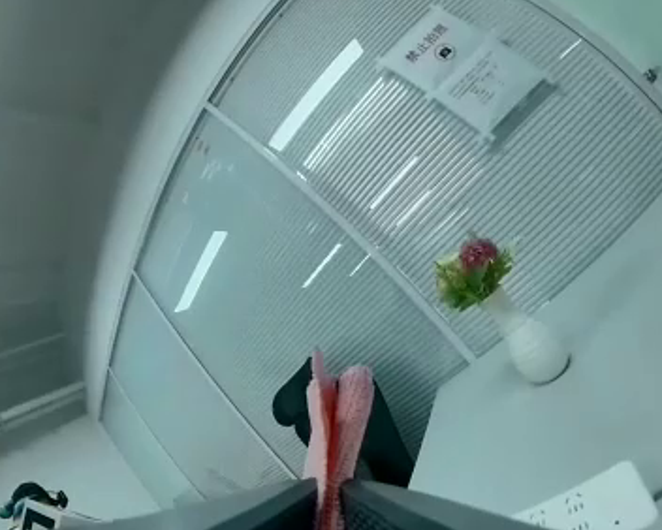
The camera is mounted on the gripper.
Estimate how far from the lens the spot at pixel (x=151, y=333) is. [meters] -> 1.715 m
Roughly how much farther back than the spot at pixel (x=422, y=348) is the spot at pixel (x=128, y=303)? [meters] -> 0.856 m
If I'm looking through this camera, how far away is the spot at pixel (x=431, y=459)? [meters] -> 0.508 m
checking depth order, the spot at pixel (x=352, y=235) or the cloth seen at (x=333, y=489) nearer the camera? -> the cloth seen at (x=333, y=489)
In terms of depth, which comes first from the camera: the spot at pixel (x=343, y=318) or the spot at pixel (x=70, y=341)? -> the spot at pixel (x=343, y=318)
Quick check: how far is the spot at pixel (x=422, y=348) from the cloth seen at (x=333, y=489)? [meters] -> 0.988 m
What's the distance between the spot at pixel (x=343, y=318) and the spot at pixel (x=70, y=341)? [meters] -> 3.277 m
